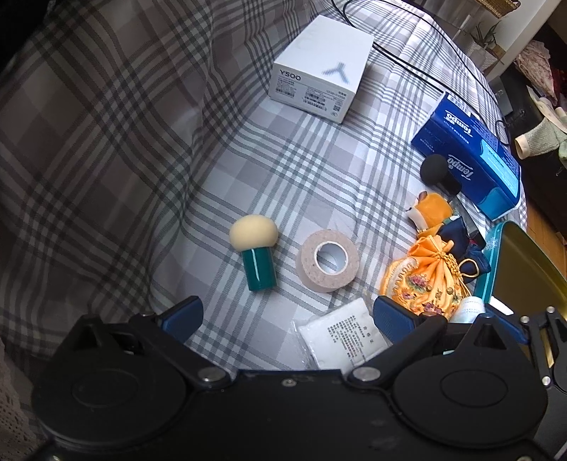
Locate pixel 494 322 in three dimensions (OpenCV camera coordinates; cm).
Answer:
(8.1, 3.5, 7.7)

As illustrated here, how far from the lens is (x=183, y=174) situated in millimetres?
196

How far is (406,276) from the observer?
0.195m

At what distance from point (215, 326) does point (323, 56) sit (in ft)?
0.977

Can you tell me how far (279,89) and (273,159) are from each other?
90mm

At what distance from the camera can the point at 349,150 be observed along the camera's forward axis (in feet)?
0.902

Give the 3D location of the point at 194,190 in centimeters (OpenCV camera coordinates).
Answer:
(-8.6, -3.8, 22.6)

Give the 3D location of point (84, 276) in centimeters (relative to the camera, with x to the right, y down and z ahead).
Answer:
(-16.2, 3.4, 16.0)

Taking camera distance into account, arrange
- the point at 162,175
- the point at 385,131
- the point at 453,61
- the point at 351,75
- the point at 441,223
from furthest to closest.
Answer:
the point at 453,61 → the point at 385,131 → the point at 351,75 → the point at 441,223 → the point at 162,175

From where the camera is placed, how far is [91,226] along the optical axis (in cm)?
15.5

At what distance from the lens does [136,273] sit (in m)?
0.191

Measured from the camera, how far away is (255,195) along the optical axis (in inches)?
9.40

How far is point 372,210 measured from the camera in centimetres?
25.3

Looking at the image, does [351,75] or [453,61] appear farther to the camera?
[453,61]

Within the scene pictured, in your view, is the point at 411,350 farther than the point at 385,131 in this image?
No

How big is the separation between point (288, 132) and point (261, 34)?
5.21 inches

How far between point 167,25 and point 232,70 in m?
0.099

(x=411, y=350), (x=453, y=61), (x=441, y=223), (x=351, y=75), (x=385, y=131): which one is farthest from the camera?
(x=453, y=61)

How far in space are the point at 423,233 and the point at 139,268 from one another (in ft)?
0.841

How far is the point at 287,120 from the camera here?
0.276 metres

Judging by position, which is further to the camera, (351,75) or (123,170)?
(351,75)

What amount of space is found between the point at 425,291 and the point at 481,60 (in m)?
1.150

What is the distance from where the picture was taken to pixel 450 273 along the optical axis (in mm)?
194
